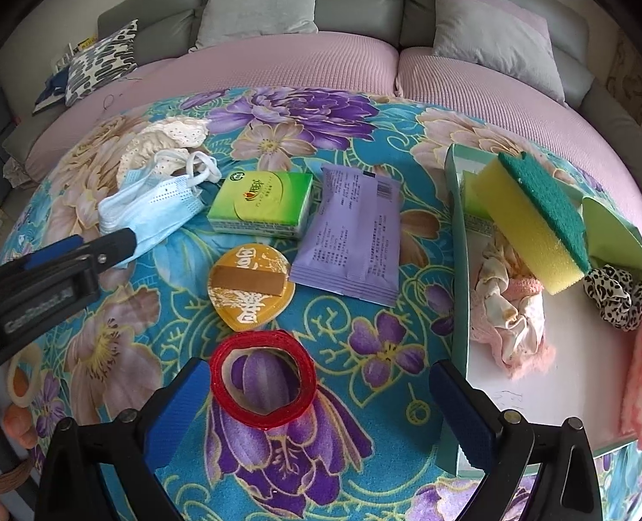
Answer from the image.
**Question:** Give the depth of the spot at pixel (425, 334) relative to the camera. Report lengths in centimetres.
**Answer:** 13.8

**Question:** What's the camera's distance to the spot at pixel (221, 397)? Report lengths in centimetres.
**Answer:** 11.3

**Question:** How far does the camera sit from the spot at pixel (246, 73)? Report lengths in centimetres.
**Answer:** 36.3

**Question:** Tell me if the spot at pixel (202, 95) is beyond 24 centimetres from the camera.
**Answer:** Yes

